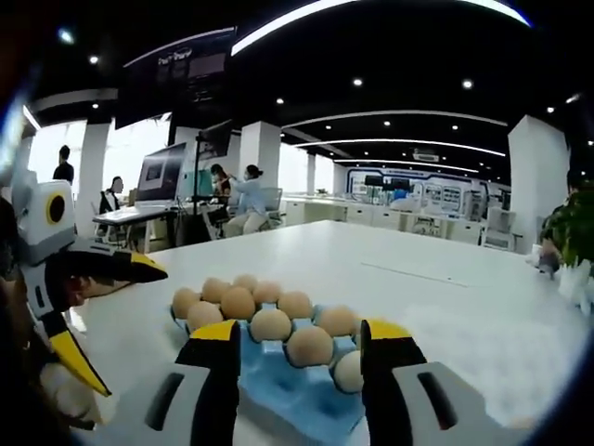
Estimate how far from the lens the spot at (x=332, y=121) is. I need it in millimetres.
Answer:
4409 millimeters
What is the depth value of the white table @ (x=446, y=296) (millimetres)?
Answer:
298 millimeters
How much distance separates the camera from the blue egg tray @ (x=279, y=376) (millimetres)?
Answer:
132 millimeters
For this image, determine the depth of the spot at (x=343, y=364). I need it in millimetres.
Answer:
129 millimeters
depth of the spot at (x=202, y=93)
I need it in millimetres.
Answer:
535 millimeters
Who's farther from the camera here, the spot at (x=305, y=274) or the spot at (x=374, y=122)?
Answer:
the spot at (x=374, y=122)
Quick one: the spot at (x=369, y=351) or the spot at (x=277, y=178), which is farther out from the camera?
Answer:
the spot at (x=277, y=178)
